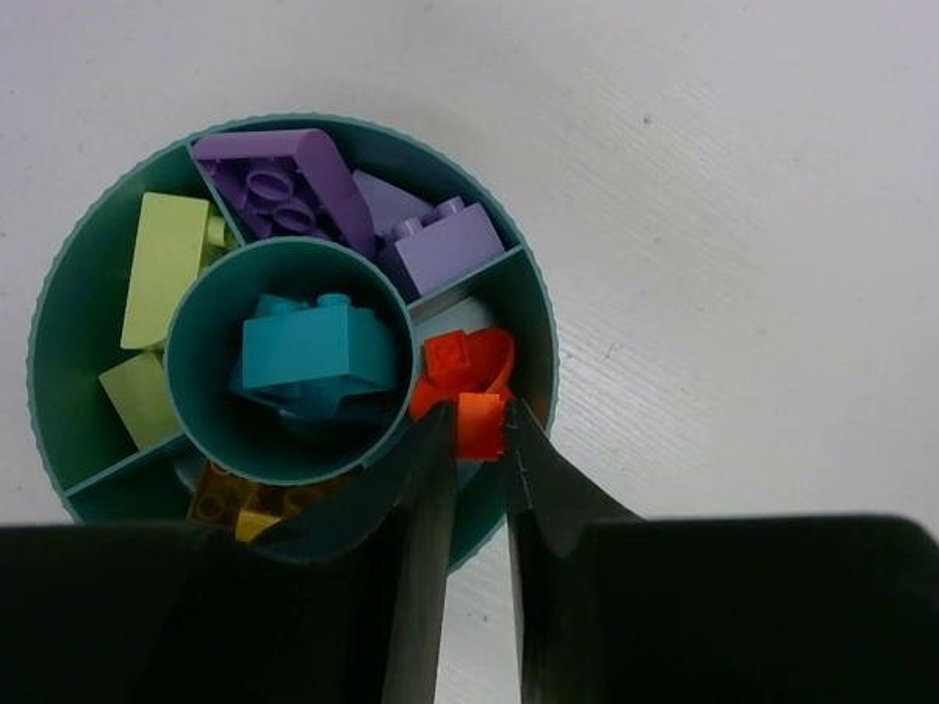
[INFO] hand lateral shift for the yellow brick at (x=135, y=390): 5 inches left
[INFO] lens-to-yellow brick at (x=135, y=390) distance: 8 inches
